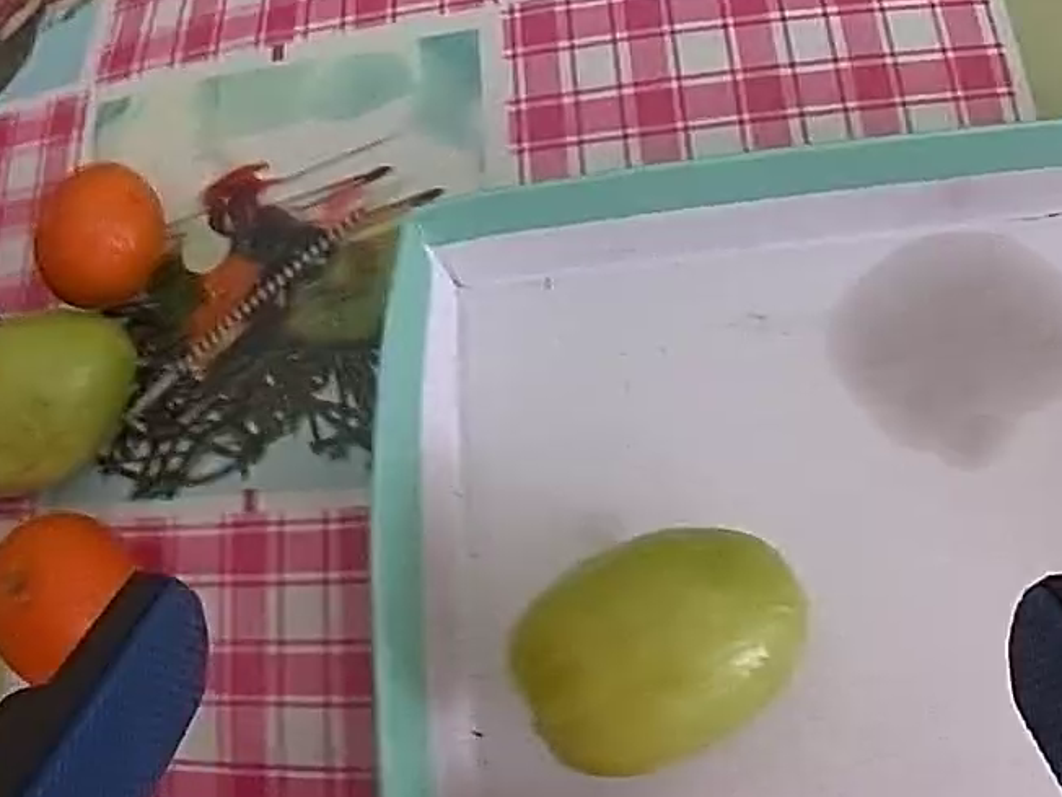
[request] Which vertical rule-of-thirds line is the orange at [57, 568] nearer to: left or right?
a) left
b) right
[reply] a
[request] After a horizontal flip of the picture, which one should I tell a viewer is the rightmost, the green fruit at [673, 634] or the orange at [57, 568]?
a) the orange
b) the green fruit
[reply] a
